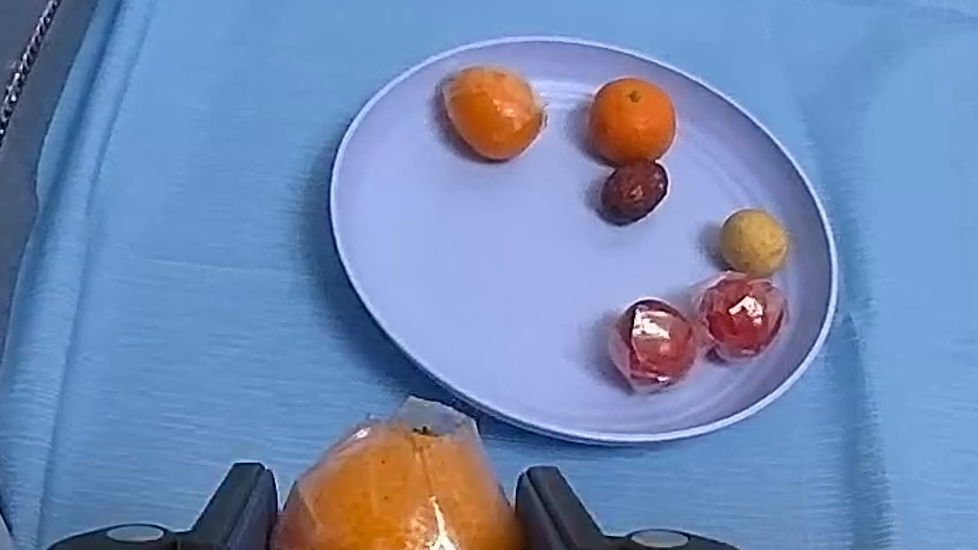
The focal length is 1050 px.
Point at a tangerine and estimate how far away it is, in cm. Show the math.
Position in the image: (632, 117)
Edge pixels: (587, 127), (673, 113)
Size in the image = sqrt((673 - 587)^2 + (127 - 113)^2) = 87 px
Actual size: about 3.7 cm
Depth = focal length * actual size / size in the image = 1050 * 3.7 / 87 = 44.7 cm
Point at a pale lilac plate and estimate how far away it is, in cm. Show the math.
Position in the image: (499, 277)
Edge pixels: (333, 170), (833, 313)
Size in the image = sqrt((833 - 333)^2 + (313 - 170)^2) = 520 px
Actual size: about 20.0 cm
Depth = focal length * actual size / size in the image = 1050 * 20.0 / 520 = 40.4 cm
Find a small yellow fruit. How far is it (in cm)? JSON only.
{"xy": [757, 244], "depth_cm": 39.4}
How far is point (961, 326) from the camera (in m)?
0.396
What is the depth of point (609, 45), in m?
0.495
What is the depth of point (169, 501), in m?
0.328
